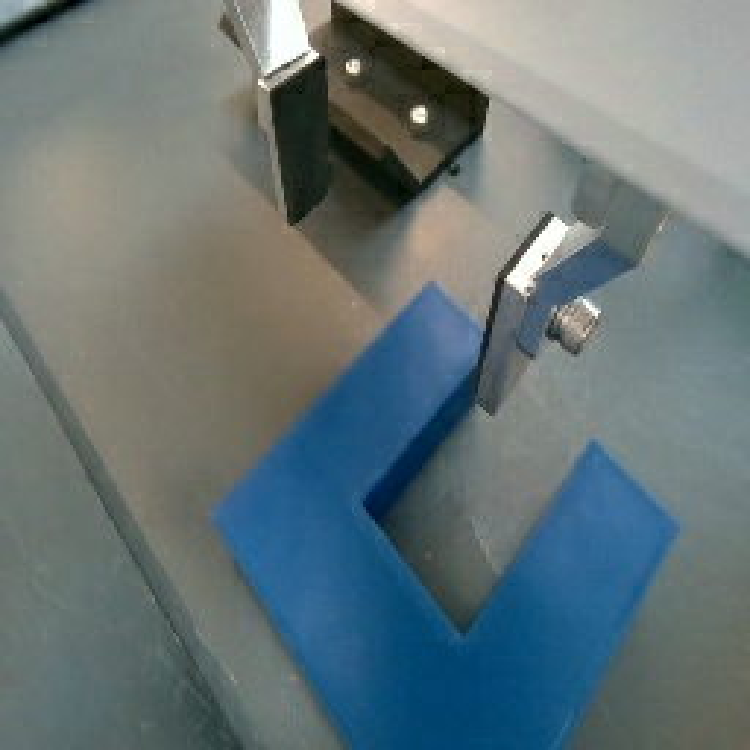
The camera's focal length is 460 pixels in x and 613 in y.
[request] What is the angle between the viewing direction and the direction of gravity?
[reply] 33 degrees
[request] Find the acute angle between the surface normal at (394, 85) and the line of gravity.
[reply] 0 degrees
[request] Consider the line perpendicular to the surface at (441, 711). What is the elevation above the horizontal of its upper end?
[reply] 87 degrees
